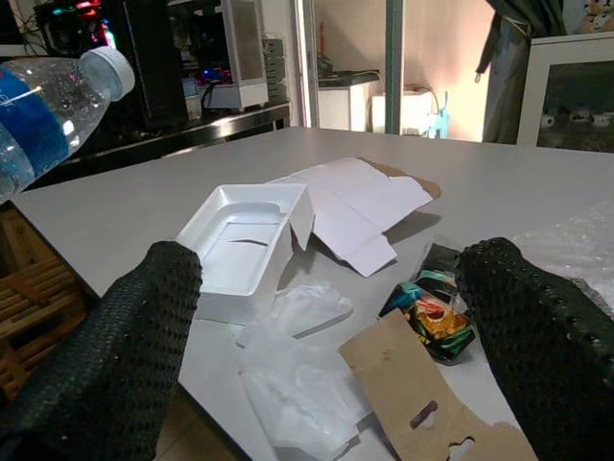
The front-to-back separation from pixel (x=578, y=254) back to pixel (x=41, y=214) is 308 mm.
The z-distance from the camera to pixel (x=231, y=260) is 332 mm.
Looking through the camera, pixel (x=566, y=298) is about 68 mm away.
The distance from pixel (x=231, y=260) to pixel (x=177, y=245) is 246 mm.
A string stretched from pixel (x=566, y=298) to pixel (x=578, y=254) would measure 203 mm.
